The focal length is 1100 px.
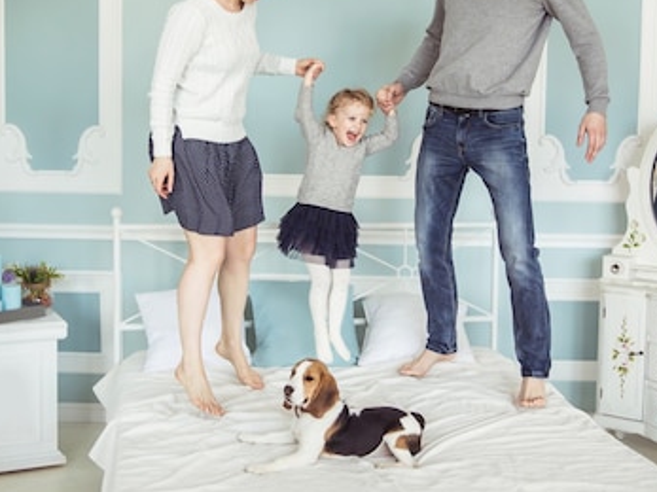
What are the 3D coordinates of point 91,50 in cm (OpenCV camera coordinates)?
(-101, -84, 463)

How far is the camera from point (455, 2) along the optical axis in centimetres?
368

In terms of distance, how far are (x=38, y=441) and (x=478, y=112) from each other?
6.72 feet

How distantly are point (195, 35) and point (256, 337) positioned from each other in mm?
1342

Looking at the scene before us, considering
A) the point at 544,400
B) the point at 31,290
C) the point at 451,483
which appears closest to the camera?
the point at 451,483

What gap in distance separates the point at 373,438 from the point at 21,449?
1752mm

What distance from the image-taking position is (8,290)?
416 centimetres

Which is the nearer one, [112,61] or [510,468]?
[510,468]

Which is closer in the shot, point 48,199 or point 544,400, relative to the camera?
point 544,400

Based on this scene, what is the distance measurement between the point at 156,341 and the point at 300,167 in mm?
1125

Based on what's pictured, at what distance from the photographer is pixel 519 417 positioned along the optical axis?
3313mm

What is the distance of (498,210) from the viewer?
364 cm

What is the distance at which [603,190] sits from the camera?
481 centimetres

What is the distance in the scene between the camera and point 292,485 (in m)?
2.74

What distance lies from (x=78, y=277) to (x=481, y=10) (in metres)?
2.17

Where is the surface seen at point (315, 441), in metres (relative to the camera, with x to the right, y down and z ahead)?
(-0.04, 0.51, 2.90)

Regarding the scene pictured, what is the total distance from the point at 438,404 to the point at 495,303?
1.12 metres

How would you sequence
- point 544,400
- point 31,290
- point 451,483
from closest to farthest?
point 451,483, point 544,400, point 31,290

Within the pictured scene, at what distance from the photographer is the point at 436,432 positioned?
10.5 feet

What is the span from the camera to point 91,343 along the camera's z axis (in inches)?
190

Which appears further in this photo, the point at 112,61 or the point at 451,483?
the point at 112,61

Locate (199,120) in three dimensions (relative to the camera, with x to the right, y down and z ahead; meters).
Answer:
(-0.40, -0.39, 3.38)

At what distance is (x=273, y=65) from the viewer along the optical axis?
12.0 feet
